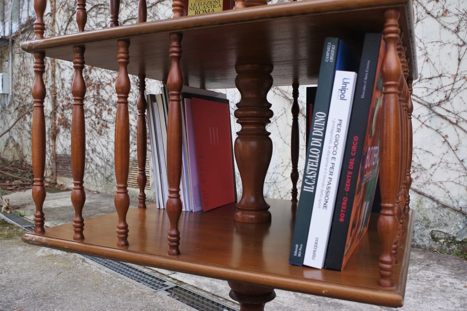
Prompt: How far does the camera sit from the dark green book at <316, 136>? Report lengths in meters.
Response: 0.79 m

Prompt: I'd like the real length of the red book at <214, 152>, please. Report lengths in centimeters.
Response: 20 cm

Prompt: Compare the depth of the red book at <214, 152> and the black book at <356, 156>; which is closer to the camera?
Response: the black book

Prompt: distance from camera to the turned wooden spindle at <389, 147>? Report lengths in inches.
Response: 29 in

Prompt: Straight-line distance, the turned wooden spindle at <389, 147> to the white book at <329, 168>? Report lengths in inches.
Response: 3 in

